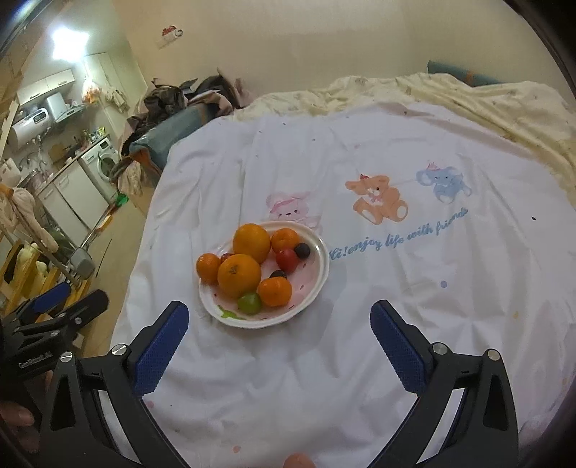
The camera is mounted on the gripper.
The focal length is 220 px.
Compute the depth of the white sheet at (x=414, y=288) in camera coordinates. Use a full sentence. The white sheet at (x=414, y=288) has a depth from the camera of 0.247 m.
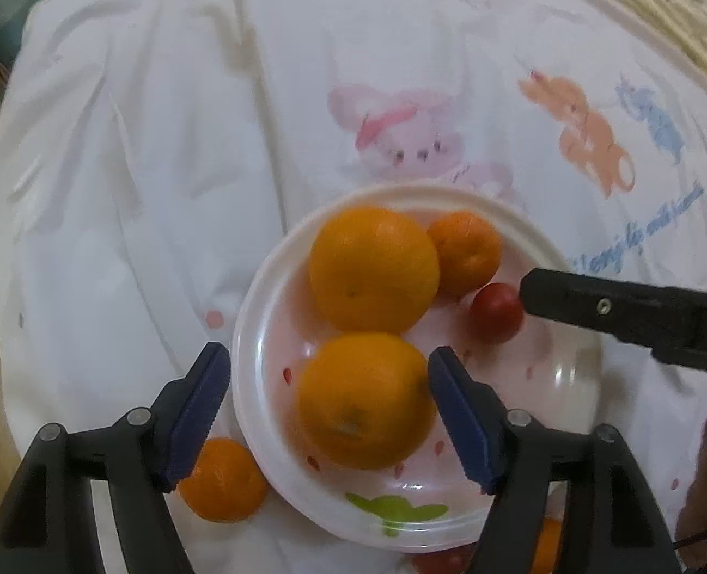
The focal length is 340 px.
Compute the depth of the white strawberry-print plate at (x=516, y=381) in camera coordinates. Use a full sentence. The white strawberry-print plate at (x=516, y=381) has a depth from the camera of 0.174 m.
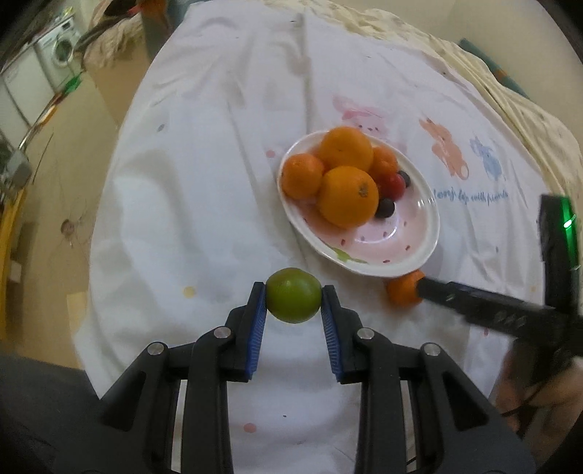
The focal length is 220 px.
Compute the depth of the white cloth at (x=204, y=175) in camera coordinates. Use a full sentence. The white cloth at (x=204, y=175) has a depth from the camera of 0.206 m.
